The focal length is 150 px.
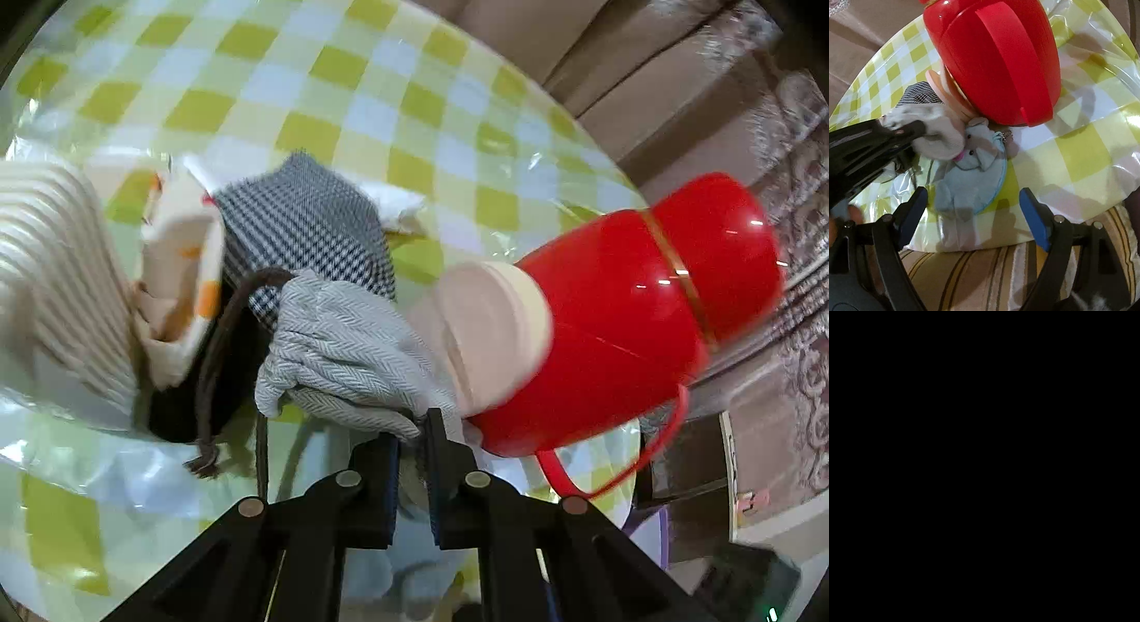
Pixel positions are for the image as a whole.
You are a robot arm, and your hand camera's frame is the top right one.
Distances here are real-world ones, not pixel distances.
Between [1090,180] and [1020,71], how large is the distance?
0.13 meters

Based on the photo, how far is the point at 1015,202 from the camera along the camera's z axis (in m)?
0.15

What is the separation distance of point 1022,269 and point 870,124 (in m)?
0.16

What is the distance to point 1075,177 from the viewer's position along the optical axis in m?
0.13

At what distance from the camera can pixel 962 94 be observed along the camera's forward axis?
16.3 cm

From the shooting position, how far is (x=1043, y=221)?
7.5 cm

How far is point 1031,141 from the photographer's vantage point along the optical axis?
16.7cm

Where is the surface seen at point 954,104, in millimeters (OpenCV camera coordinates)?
(-33, -58, 157)

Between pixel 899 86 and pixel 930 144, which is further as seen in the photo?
pixel 899 86

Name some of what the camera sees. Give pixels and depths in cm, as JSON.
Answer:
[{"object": "blue plush purse", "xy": [972, 177], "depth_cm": 16.3}]

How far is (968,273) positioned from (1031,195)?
0.330ft

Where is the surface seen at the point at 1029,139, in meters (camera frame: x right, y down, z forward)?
(0.054, -0.019, 0.169)

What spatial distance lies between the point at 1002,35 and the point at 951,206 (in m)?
0.17

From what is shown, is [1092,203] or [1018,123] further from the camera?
[1018,123]

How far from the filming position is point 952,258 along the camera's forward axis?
14.3cm

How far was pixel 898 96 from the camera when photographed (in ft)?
1.19

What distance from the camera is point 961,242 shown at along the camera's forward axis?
0.15 meters

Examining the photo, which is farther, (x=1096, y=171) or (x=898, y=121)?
(x=898, y=121)
